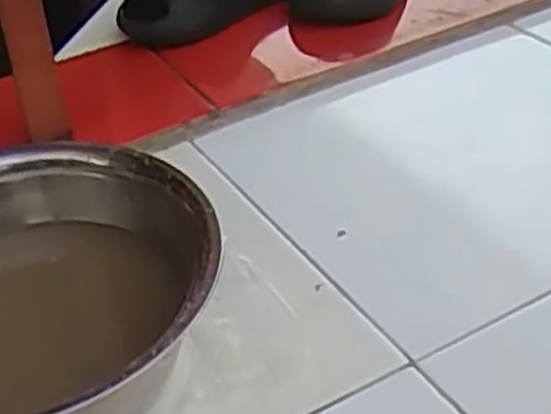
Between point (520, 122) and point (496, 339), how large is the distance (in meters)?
0.25

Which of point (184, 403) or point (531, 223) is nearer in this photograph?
point (184, 403)

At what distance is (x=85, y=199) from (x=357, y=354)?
0.764 feet

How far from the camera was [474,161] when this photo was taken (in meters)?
1.08

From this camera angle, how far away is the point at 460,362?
101.2 centimetres

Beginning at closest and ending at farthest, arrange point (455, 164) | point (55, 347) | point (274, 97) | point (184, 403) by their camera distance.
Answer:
point (184, 403) < point (55, 347) < point (274, 97) < point (455, 164)

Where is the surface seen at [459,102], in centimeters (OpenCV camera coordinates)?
(21.2, -12.1, 100.9)

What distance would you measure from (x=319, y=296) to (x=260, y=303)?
1.82 inches

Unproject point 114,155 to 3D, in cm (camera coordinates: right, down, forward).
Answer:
(-12.2, -3.9, 64.7)

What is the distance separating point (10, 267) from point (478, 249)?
0.69 m

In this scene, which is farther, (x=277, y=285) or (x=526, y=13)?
(x=526, y=13)

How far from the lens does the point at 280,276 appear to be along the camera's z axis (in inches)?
25.38

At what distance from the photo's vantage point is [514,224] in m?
1.11

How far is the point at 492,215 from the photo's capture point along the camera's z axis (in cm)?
111.3

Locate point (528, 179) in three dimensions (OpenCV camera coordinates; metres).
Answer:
(0.307, -0.034, 1.072)

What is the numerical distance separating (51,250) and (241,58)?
39.1cm

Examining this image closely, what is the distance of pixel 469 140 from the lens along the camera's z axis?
1063mm

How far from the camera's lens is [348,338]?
1.951 ft

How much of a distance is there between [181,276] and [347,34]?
41.8 cm

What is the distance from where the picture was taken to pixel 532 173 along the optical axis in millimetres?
1059

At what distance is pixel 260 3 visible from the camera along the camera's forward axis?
99.8 centimetres

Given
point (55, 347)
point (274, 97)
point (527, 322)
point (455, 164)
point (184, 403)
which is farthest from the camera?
point (455, 164)

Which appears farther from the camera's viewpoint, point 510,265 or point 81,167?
point 510,265
